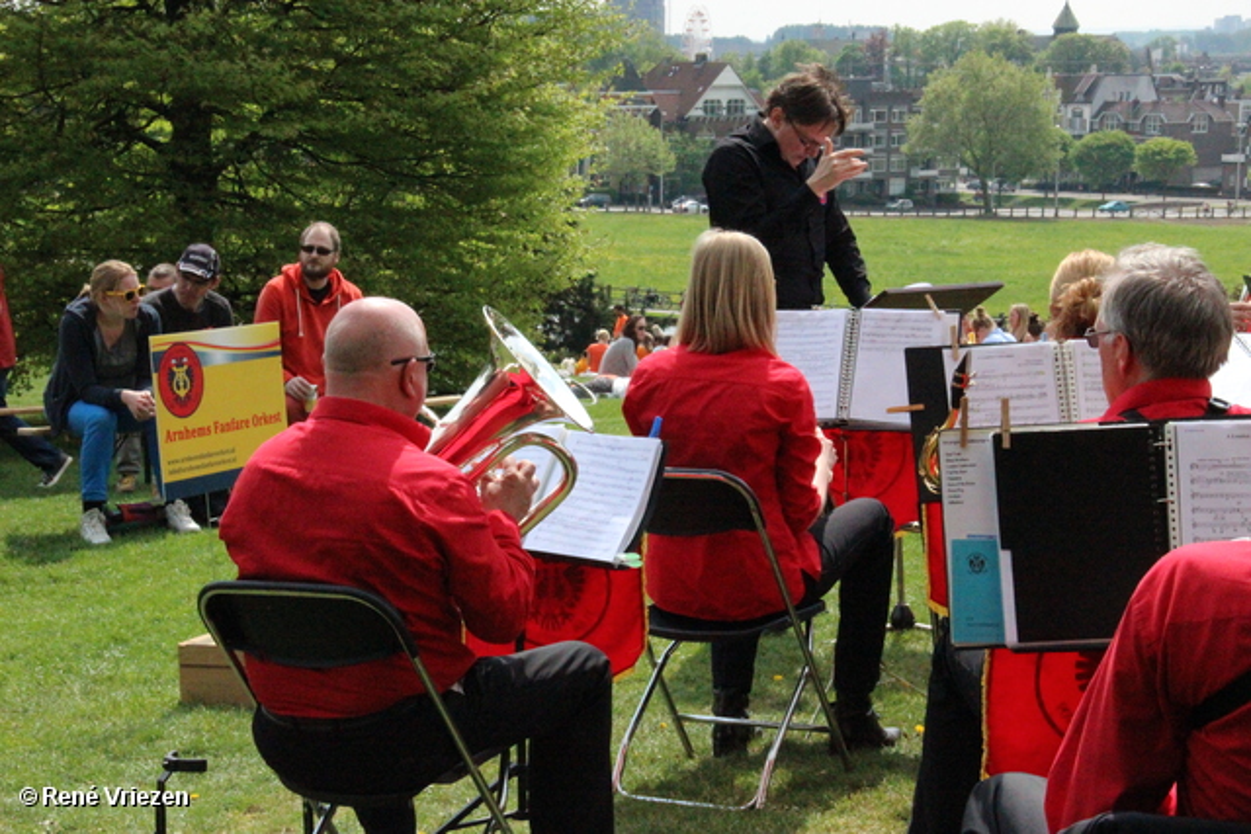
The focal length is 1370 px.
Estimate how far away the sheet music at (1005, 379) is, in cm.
408.2
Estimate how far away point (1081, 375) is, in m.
4.121
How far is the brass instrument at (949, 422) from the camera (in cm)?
355.7
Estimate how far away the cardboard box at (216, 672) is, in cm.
519.1
